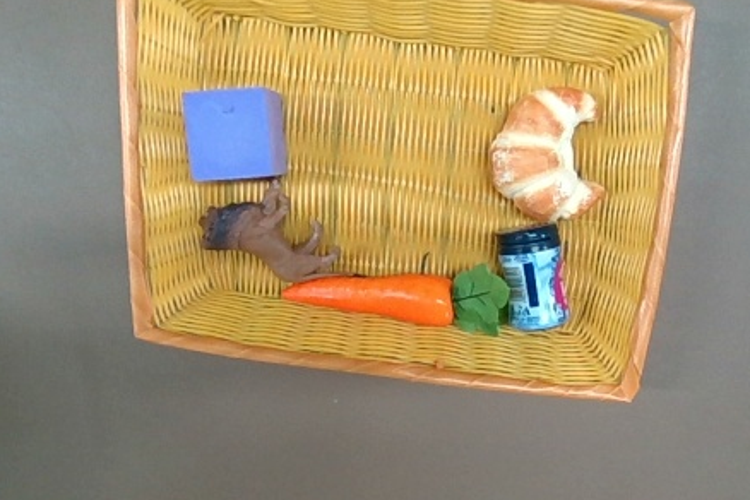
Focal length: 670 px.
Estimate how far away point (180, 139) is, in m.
0.51
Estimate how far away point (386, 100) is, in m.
0.52
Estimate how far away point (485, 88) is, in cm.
51.6
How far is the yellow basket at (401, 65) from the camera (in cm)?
47.5
